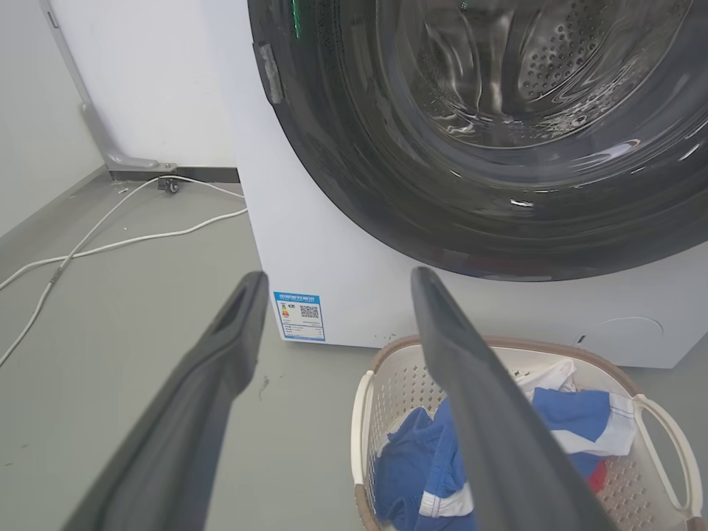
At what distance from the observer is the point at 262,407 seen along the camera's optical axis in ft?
1.797

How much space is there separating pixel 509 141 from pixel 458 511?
379mm

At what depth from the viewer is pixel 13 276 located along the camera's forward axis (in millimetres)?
814

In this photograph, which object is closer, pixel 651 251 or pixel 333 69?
pixel 333 69

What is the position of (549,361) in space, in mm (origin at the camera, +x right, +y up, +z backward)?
(235, -117, -434)

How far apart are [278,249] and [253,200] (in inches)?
2.95

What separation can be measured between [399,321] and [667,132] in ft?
1.215

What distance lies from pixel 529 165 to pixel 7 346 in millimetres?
924

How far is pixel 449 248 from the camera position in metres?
0.383

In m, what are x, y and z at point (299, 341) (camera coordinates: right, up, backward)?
(-0.096, -0.133, -0.634)

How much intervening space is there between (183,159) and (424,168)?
956 mm

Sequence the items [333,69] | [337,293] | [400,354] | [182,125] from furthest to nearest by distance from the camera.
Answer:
[182,125]
[337,293]
[400,354]
[333,69]

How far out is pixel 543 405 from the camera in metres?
0.404

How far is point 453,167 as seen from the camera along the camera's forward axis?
1.185ft

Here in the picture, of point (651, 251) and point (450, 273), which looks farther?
point (450, 273)

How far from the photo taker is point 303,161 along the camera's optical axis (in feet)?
1.138

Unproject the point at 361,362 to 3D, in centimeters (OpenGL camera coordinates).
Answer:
(1.0, -15.9, -59.4)

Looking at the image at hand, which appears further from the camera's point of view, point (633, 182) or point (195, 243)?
point (195, 243)

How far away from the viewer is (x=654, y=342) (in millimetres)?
495

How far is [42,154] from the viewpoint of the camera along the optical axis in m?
0.869

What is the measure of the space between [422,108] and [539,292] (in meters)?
0.273

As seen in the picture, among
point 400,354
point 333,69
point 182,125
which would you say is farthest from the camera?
point 182,125

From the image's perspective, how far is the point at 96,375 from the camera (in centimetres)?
60.8
